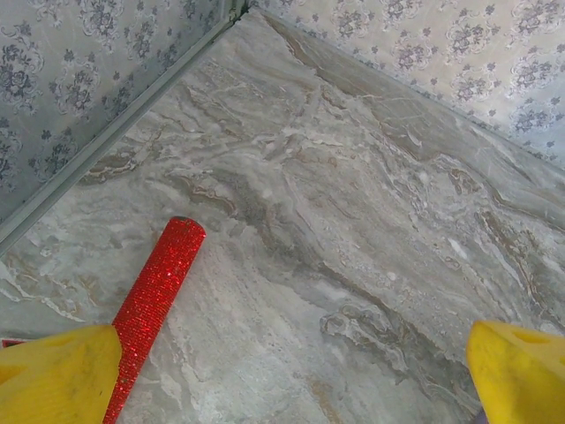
- hand lateral shift for the red glitter stick at (154, 296) (inches; use signs: + is right): -4.6
- estimated depth of the red glitter stick at (154, 296) (inches): 11.7
